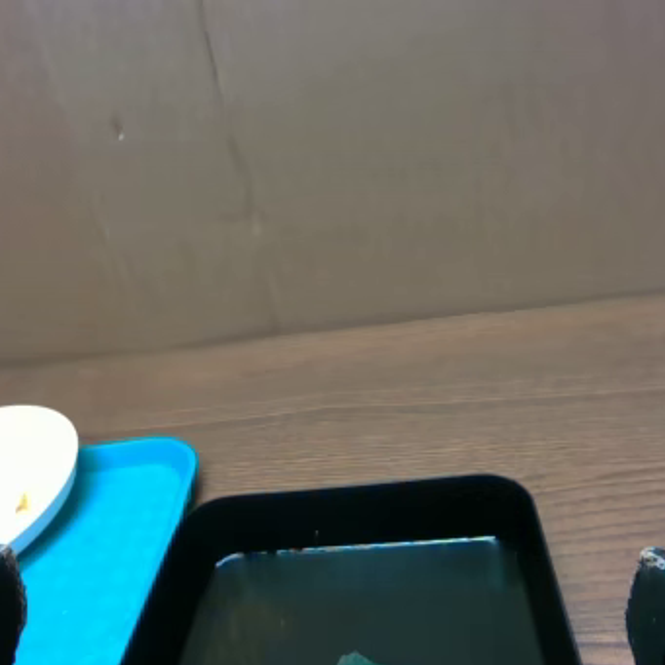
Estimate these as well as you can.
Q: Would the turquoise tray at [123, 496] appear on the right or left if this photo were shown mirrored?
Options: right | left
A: right
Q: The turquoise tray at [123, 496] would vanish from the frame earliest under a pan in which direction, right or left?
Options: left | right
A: right
